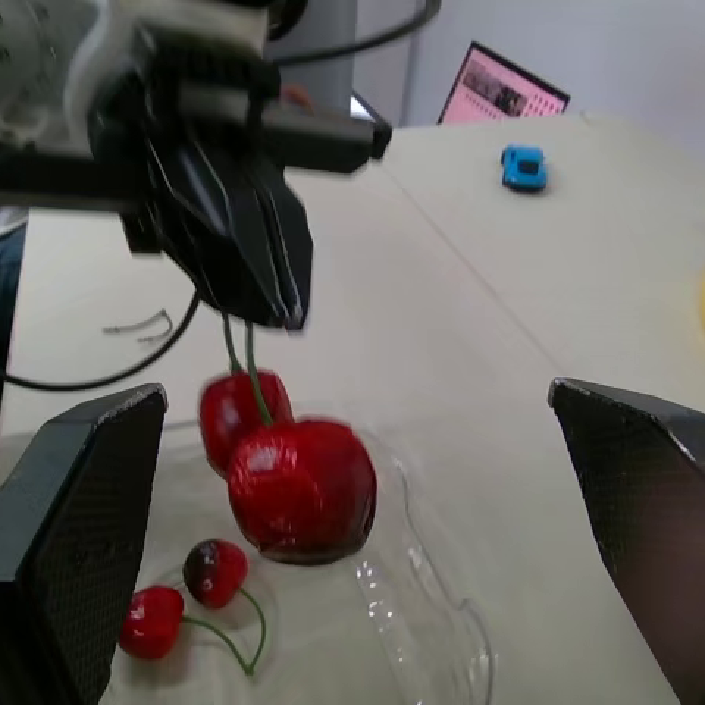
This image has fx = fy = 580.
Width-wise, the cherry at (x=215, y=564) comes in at 0.031 m.
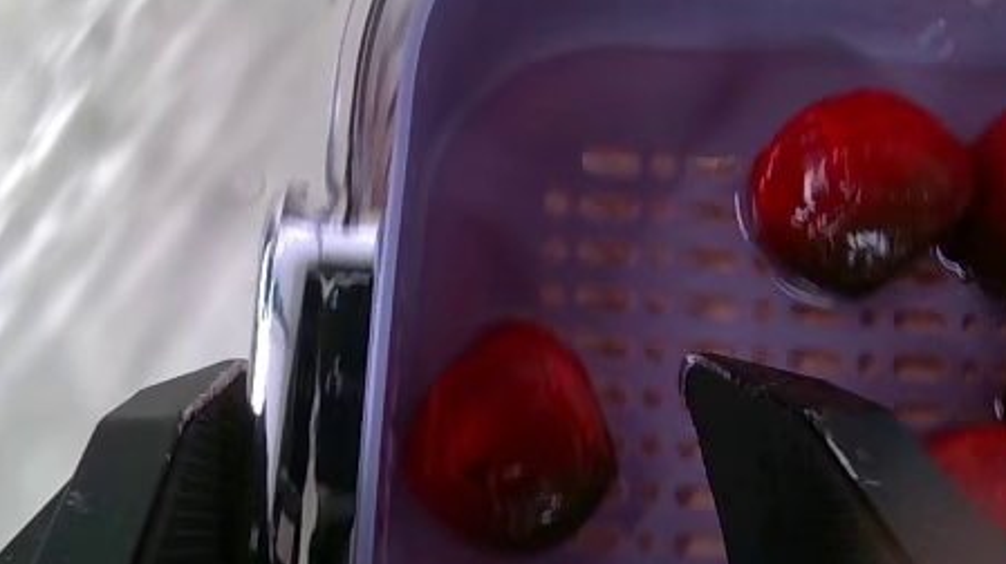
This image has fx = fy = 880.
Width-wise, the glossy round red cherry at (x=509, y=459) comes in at 0.028 m.
